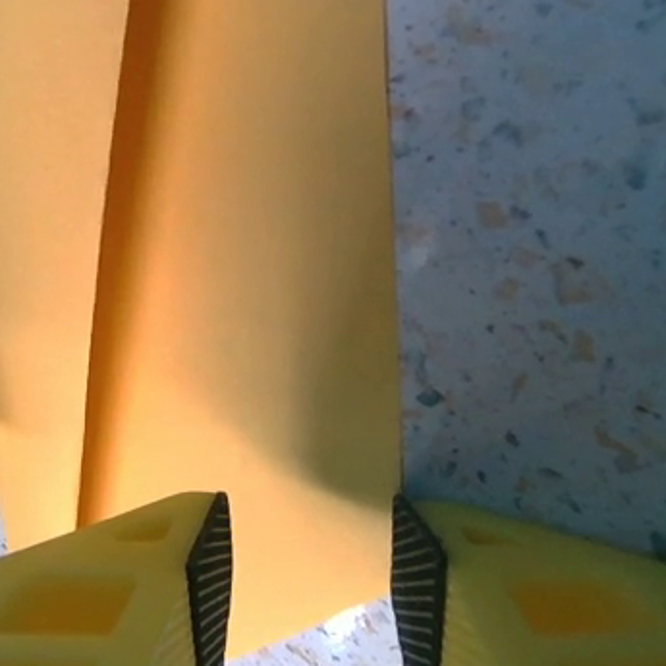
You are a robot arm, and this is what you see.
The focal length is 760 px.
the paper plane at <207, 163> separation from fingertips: 4.7 cm
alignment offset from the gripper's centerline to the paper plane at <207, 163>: left by 1.3 cm / up by 4.0 cm
